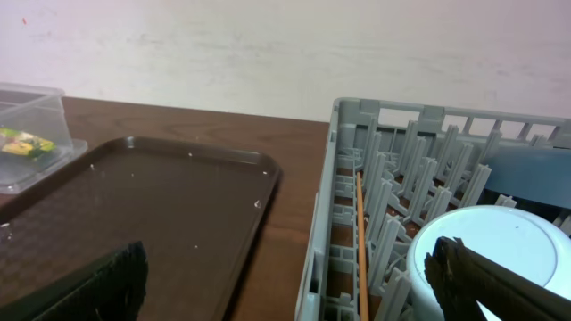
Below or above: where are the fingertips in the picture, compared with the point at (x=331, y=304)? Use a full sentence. In the picture, the fingertips are above the point at (x=331, y=304).
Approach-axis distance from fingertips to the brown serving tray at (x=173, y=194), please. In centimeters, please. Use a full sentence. Depth-wise, along the approach, the brown serving tray at (x=173, y=194) lies in front of the fingers by 26 centimeters.
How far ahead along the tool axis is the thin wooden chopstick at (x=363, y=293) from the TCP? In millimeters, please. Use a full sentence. Only counting the approach direction, the thin wooden chopstick at (x=363, y=293) is forward of the fingertip plane by 108 millimeters.
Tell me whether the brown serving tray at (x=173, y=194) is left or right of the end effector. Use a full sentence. Compared with the jaws, the brown serving tray at (x=173, y=194) is off to the left.
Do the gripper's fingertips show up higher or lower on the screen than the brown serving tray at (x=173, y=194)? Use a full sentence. In the photo, the gripper's fingertips appear lower than the brown serving tray at (x=173, y=194).
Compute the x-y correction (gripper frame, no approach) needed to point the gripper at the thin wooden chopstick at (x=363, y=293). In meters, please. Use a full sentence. The alignment correction needed for the thin wooden chopstick at (x=363, y=293) in the end effector's frame is 0.07 meters to the right and 0.14 meters down.
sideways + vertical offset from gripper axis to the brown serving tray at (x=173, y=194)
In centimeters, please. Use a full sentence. The alignment correction needed for the brown serving tray at (x=173, y=194) in the tool frame is 15 centimeters to the left and 13 centimeters down.
